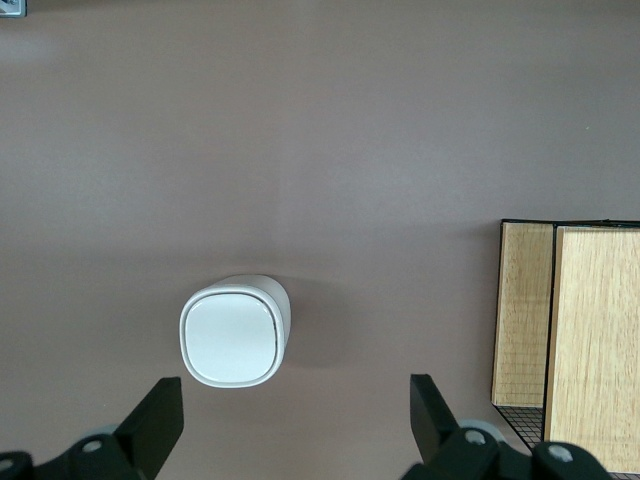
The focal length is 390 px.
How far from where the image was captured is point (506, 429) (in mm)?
624

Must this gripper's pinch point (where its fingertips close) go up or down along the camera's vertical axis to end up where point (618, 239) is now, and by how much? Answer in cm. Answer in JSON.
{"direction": "up", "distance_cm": 5.5}

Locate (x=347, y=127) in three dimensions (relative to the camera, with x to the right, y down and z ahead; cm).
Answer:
(3.6, -17.5, 59.6)

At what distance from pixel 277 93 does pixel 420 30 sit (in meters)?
0.237

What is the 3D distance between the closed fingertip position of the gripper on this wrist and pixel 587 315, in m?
0.418

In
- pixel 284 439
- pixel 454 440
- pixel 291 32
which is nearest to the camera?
pixel 454 440

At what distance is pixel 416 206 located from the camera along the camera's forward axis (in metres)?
0.602

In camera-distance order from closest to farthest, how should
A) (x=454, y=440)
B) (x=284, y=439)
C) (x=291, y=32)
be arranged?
(x=454, y=440) → (x=291, y=32) → (x=284, y=439)

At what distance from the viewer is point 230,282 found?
0.523 metres

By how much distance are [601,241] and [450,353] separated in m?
0.283

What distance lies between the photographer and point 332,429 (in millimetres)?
633

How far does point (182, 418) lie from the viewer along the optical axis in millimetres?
141

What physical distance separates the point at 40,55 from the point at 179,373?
55.4 cm

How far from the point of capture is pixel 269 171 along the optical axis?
60.5cm

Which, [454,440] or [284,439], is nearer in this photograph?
[454,440]

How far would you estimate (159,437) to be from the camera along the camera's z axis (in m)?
0.119

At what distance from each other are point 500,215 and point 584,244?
0.577 feet

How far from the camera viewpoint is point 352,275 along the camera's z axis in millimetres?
613

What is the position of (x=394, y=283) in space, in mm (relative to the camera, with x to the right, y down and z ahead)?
(111, 68, 612)

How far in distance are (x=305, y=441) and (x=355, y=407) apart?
10.2cm

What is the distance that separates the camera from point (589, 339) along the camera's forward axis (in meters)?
0.437

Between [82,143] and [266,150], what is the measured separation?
29.7 cm

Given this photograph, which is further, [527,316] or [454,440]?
[527,316]

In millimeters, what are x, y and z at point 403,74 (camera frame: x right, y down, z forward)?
(121, -255, 587)

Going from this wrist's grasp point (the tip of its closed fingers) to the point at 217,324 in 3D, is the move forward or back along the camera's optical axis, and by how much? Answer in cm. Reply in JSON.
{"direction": "forward", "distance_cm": 32.7}

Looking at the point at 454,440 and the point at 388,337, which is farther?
the point at 388,337

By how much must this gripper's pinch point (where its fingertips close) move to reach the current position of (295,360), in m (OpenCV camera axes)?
(-0.037, 0.142, 0.471)
